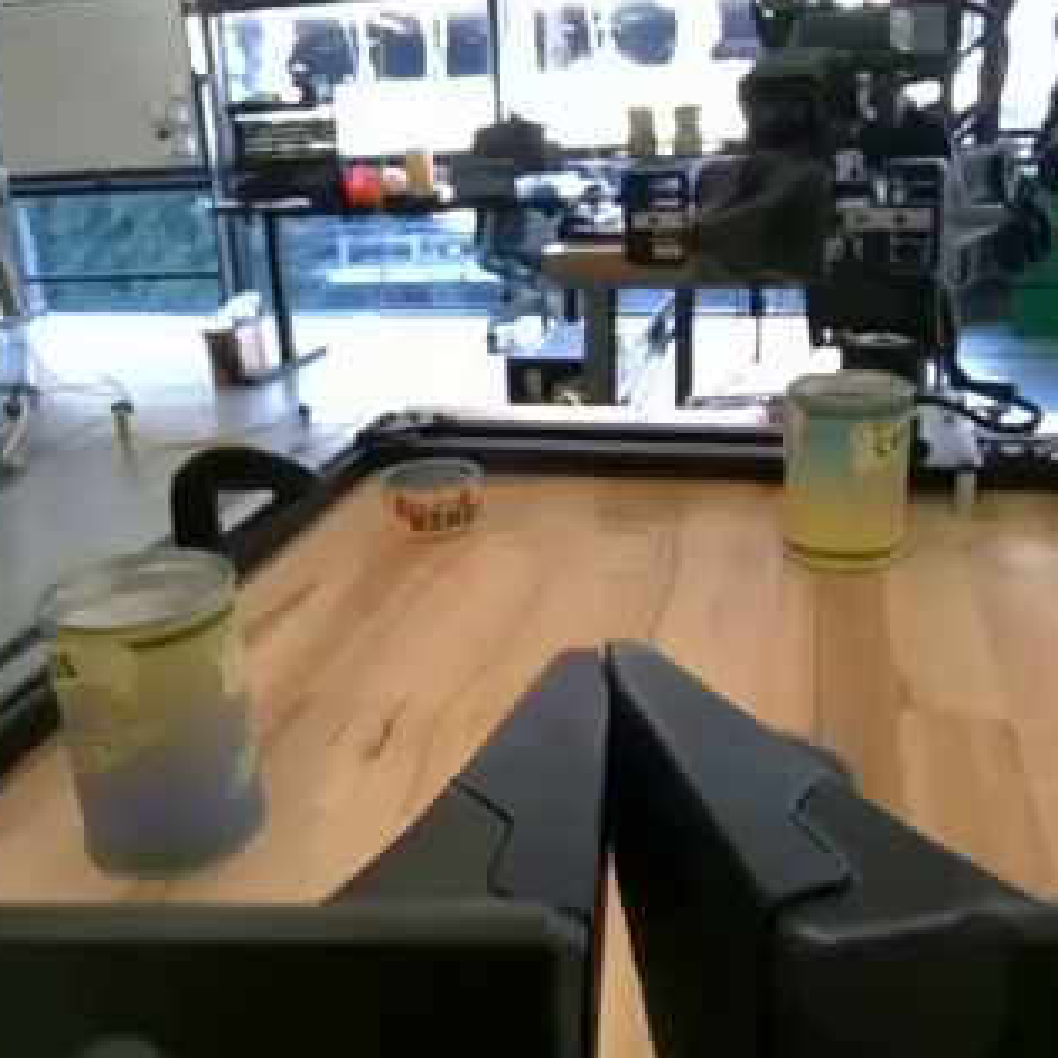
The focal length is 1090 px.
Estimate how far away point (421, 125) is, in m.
4.13
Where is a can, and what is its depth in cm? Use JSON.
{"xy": [139, 623], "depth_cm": 35.8}
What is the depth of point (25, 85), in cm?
447.2
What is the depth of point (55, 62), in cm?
442.0
